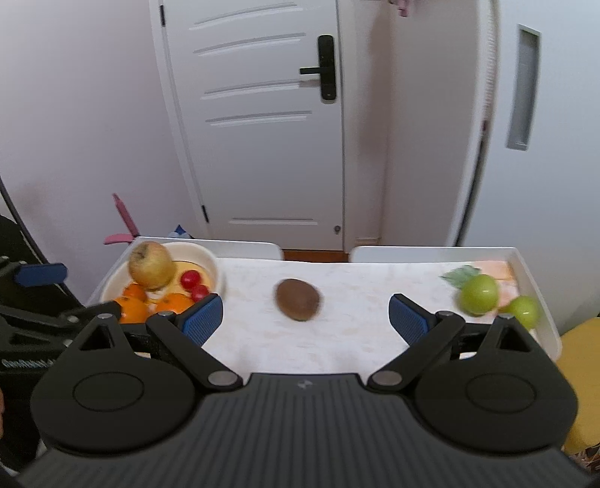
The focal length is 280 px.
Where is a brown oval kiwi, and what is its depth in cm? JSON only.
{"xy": [298, 298], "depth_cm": 33.7}
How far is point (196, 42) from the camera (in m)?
0.951
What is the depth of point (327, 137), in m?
1.168
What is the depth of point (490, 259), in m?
0.375
